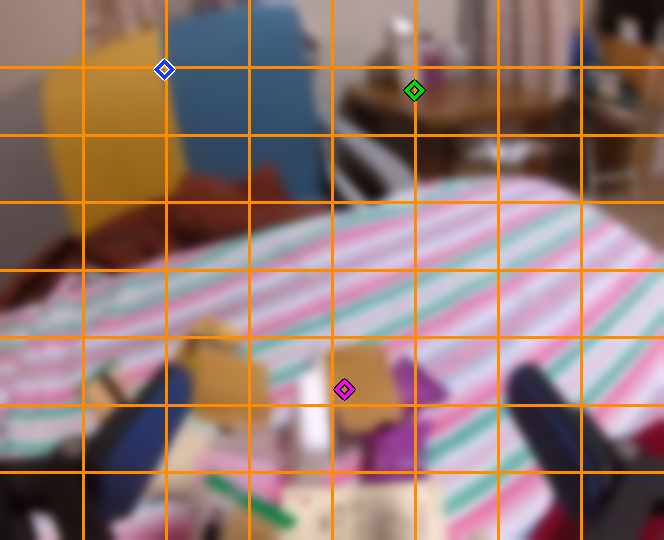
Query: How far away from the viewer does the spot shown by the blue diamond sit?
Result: Depth: 32.1 in.
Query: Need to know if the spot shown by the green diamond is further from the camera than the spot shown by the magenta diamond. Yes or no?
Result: yes
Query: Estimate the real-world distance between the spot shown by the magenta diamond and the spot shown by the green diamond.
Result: They're about 43.8 in apart.
